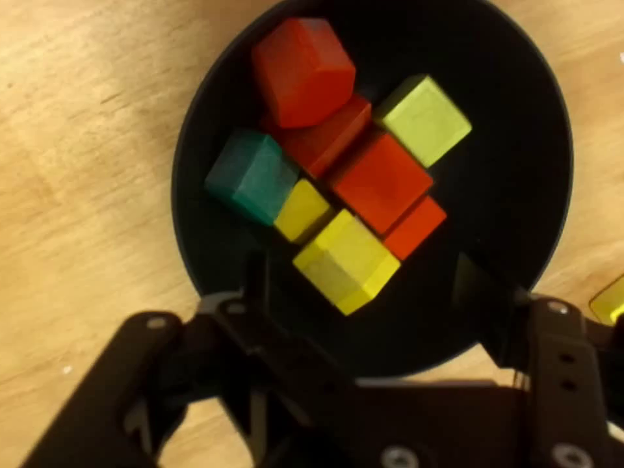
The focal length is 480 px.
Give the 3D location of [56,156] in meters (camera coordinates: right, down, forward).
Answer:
(-0.131, -0.040, 0.238)

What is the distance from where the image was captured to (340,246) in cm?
23.4

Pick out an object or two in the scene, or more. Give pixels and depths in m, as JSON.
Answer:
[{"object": "pale yellow block", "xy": [426, 121], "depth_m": 0.220}, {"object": "red block", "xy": [385, 182], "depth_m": 0.227}, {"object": "green block", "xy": [253, 175], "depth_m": 0.215}]

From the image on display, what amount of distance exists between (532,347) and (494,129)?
0.530ft

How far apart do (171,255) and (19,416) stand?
0.137m

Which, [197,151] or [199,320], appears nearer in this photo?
[199,320]

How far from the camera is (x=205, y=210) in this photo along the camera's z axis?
8.82 inches

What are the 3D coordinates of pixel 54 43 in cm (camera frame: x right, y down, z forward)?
(-12.4, -9.2, 22.5)

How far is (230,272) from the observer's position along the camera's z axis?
22.6 cm

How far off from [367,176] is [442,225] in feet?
0.196

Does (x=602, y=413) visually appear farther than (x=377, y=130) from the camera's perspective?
No

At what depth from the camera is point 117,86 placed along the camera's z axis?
0.234 meters

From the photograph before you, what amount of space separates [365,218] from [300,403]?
15.6cm

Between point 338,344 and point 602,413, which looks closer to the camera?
point 602,413

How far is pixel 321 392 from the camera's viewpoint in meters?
0.085

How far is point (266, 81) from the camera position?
19.8 centimetres

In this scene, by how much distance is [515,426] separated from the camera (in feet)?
0.283

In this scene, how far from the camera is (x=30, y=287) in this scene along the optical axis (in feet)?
0.833
